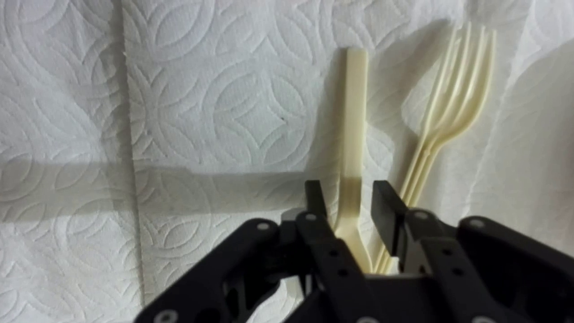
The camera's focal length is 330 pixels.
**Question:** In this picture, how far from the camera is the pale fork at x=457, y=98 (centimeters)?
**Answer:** 16.4 cm.

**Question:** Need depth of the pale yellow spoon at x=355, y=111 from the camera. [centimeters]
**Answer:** 16.5 cm.

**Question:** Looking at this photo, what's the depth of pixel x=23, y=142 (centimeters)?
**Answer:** 16.6 cm.

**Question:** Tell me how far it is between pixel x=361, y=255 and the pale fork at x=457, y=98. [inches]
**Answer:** 3.9 in.

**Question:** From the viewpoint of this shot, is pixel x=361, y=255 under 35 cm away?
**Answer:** Yes.

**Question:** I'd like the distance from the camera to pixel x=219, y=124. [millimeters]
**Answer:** 166 mm.

